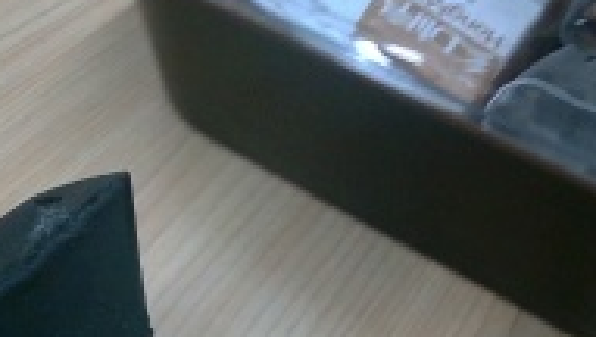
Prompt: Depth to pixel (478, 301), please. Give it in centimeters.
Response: 18.9 centimeters

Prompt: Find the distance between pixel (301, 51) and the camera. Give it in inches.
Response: 6.6 inches

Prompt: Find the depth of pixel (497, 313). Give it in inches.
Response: 7.3 inches

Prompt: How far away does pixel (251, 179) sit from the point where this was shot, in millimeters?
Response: 220 millimeters

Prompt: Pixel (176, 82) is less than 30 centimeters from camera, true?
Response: yes

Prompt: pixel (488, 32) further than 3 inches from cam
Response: yes

